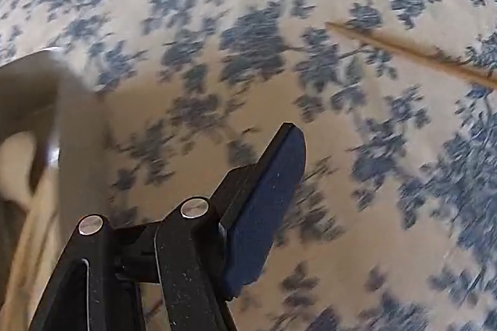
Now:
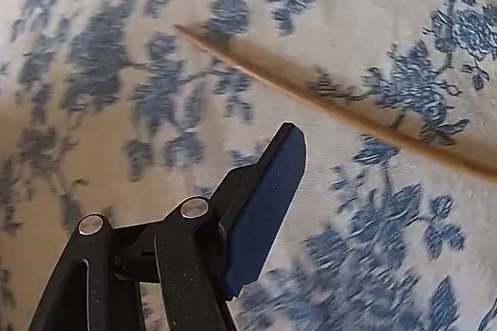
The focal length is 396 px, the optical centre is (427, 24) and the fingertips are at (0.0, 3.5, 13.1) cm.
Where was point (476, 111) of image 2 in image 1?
out of view
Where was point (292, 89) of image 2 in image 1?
[421, 59]
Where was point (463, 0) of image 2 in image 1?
out of view
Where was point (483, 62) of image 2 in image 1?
out of view
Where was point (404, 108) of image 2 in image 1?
[492, 68]
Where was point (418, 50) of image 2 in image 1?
[494, 37]
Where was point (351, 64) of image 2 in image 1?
[456, 44]
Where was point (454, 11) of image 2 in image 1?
out of view
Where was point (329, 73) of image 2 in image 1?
[443, 50]
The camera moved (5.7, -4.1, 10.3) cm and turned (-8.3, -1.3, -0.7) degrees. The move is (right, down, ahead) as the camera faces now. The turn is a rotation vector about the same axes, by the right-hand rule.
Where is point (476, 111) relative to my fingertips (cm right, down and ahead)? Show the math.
Same point in image 1: out of view, so can't triangulate
Depth ≈ 15.5 cm
Right of the camera = (x − centre x) × depth / focal length = (476 − 427) × 15.5 / 396 = 1.9 cm
Down from the camera = (y − centre y) × depth / focal length = (111 − 24) × 15.5 / 396 = 3.4 cm
Offset = (right, down, depth) − fingertips = (1.9, 3.4, 15.5) − (0.0, 3.5, 13.1) = (1.9, -0.1, 2.4) cm
Between the fingers? no
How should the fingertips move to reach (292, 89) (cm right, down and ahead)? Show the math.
Same point in image 1: (421, 59)
Lens distortion: small
Corrected for the turn = (421, 59) rotated by (8.3, 1.3, 0.7) degrees = (430, 1)
Parallax in x = 430 − 292 = 138 px
Pixels from centre = 430 − 427 = 3 px
Depth = (focal length × move right − pixels from centre × move ahead) / parallax = (396 × 5.7 − 3 × 10.3) / 138 = (2257.2 − 30.9) / 138 = 2226.3 / 138 = 16.1 cm
Right of the camera ≈ -5.8 cm
Down from the camera ≈ 2.8 cm
Offset = (right, down, depth) − fingertips = (-5.8, 2.8, 16.1) − (0.0, 3.5, 13.1) = (-5.8, -0.7, 3.0) cm
Between the fingers? no
